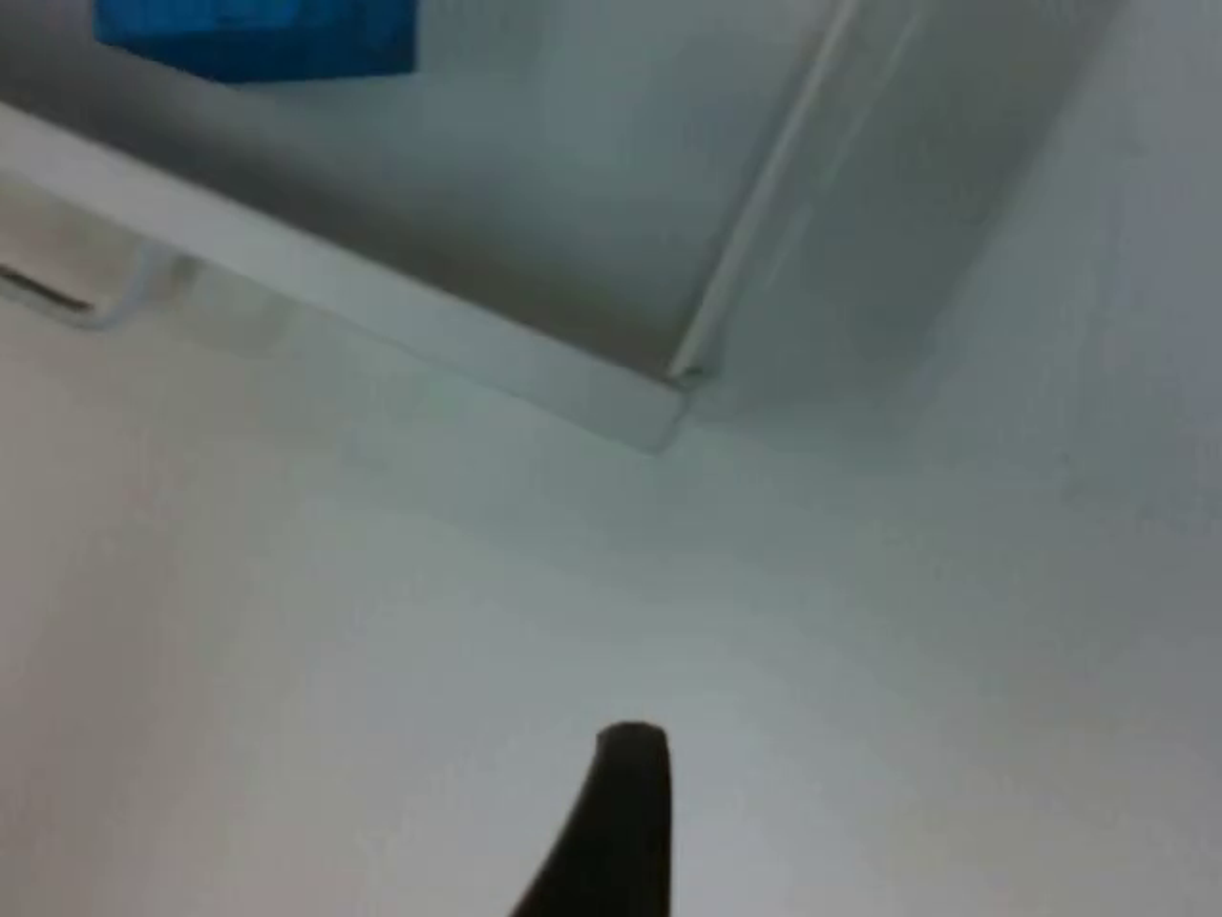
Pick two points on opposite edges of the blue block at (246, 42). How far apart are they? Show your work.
True size ≈ 6.8 cm
Endpoints: (102, 42), (417, 42)
Size in the image = 417 − 102 = 315 px
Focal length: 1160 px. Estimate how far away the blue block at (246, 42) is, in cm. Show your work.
Distance from the camera = focal length × true size ÷ size in the image = 1160 × 6.8 ÷ 315 = 25.0 cm
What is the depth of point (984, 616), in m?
0.266
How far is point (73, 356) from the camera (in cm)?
29.1
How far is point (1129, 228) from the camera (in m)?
0.262
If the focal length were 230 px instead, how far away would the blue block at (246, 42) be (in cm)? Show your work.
Distance from the camera = focal length × true size ÷ size in the image = 230 × 6.8 ÷ 315 = 5.0 cm
